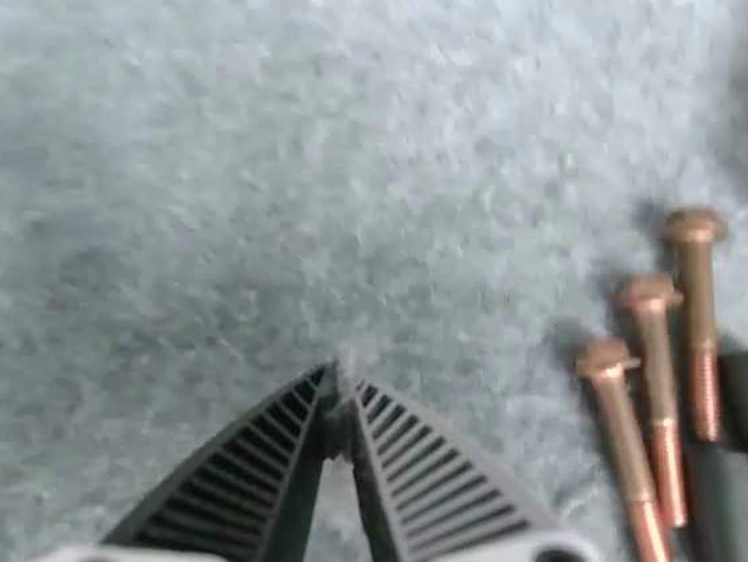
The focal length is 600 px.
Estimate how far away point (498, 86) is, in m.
0.22
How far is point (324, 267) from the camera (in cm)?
19.3
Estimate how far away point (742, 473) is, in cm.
16.7
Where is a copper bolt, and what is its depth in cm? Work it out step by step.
Position in the image: (695, 228)
Endpoints: (696, 208), (696, 435)
Span in the image = 435 − 208 = 227 px
Actual span ≈ 7.0 cm
Distance = focal length × actual span ÷ span in the image = 600 × 7.0 ÷ 227 = 18.5 cm
